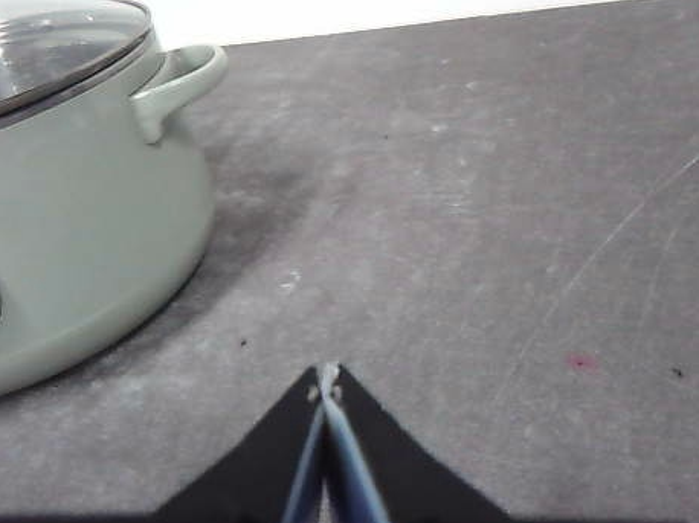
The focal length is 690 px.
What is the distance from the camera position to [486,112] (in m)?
0.528

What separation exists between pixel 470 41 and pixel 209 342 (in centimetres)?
45.1

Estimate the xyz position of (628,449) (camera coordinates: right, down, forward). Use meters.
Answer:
(0.102, 0.069, 0.259)

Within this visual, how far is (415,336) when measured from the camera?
1.079 feet

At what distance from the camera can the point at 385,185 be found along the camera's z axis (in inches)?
18.08

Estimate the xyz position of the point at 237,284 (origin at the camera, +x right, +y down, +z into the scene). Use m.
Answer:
(-0.064, 0.013, 0.392)

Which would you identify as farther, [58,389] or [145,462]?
[58,389]

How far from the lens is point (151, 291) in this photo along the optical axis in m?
0.344

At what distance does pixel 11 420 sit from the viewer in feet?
1.075

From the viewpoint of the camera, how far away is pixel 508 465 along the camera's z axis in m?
0.261

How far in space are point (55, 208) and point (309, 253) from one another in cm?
15.4

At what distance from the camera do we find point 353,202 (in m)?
0.448

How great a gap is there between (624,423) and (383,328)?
11.6 centimetres

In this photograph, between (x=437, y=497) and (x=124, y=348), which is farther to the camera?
(x=124, y=348)

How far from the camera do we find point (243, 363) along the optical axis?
13.15 inches

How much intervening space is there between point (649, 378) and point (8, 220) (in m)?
0.271

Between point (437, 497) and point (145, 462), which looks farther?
point (145, 462)

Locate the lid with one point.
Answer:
(11, 48)
